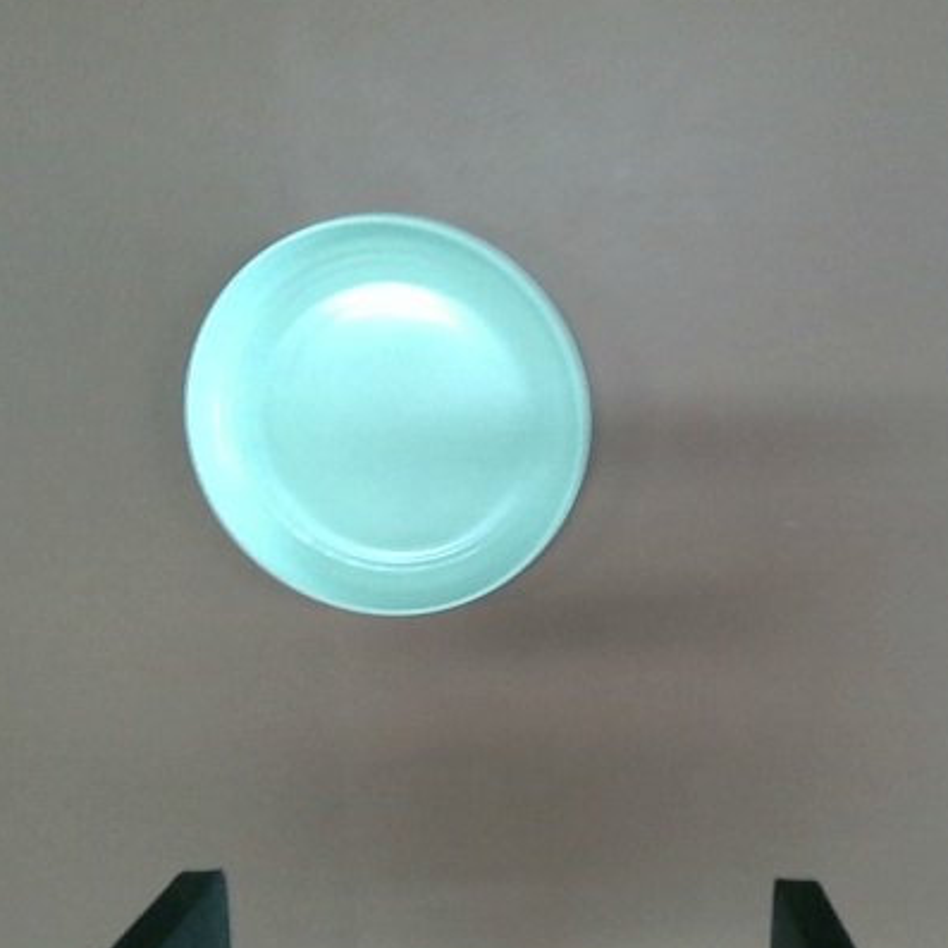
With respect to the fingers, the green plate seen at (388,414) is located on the left.
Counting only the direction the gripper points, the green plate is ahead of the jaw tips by 32.8 centimetres.
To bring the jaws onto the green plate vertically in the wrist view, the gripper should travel 9.8 centimetres up.
